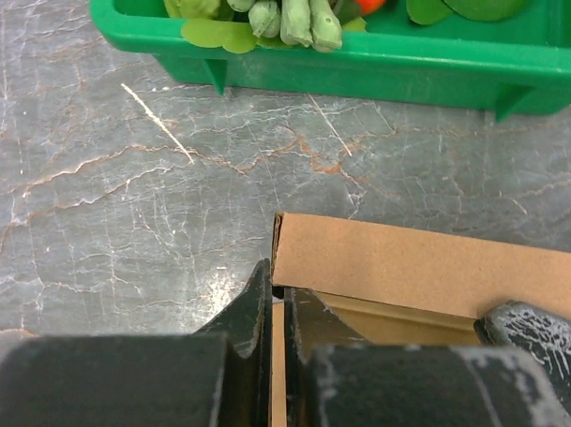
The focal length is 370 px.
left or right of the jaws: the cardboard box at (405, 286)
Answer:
right
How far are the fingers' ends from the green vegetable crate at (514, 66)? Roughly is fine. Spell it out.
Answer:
five inches
